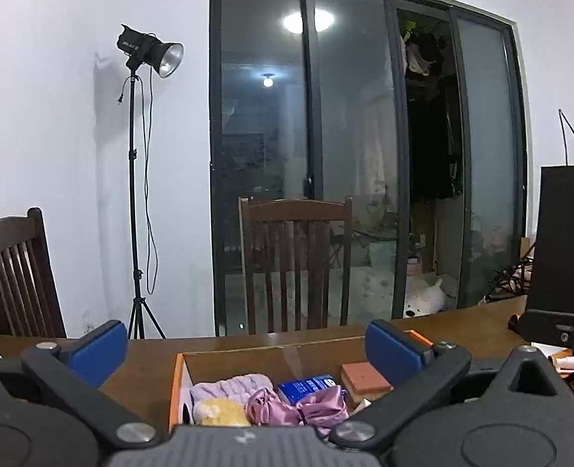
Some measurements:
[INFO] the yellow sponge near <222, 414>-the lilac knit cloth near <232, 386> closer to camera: yellow sponge
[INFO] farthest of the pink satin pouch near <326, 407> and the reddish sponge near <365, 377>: reddish sponge
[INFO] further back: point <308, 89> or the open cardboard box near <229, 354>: point <308, 89>
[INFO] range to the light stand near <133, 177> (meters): 1.62
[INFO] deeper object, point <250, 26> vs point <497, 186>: point <497, 186>
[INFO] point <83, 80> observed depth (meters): 1.45
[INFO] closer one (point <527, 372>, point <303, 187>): point <527, 372>
